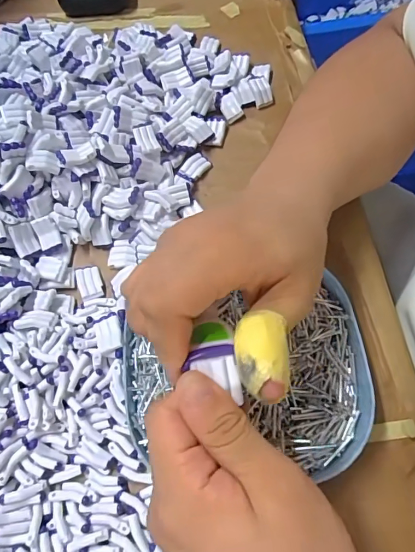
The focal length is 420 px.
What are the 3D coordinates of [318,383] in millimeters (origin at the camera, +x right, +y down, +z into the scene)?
(68, 66, 271)

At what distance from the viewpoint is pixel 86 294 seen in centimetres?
30.5

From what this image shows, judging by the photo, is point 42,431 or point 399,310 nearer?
point 42,431

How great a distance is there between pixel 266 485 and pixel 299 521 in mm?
15

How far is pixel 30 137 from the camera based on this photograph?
311 mm

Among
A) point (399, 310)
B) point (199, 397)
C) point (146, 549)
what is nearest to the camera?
point (199, 397)

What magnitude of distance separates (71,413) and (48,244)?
0.124 meters

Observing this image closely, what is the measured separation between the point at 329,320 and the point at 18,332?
0.202 m

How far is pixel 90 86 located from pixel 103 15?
0.132 meters

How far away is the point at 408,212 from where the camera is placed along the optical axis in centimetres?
42.3

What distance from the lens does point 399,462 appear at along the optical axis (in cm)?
26.8

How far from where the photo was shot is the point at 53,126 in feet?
1.056

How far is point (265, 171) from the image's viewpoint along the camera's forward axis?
24.5cm

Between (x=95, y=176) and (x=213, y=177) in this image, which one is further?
(x=213, y=177)

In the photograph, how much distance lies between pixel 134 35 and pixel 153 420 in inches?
14.62

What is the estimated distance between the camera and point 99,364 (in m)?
0.272

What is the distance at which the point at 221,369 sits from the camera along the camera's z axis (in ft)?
0.606

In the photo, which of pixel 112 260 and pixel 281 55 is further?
pixel 281 55

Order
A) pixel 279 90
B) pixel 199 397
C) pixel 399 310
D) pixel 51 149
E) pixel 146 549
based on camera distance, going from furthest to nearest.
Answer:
pixel 279 90
pixel 399 310
pixel 51 149
pixel 146 549
pixel 199 397

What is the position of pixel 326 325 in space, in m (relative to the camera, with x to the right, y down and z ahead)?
(0.075, 0.031, 0.274)

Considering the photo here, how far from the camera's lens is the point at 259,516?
5.94 inches

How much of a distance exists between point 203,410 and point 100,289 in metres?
0.161

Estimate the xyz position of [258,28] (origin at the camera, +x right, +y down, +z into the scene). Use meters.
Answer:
(0.052, -0.253, 0.424)
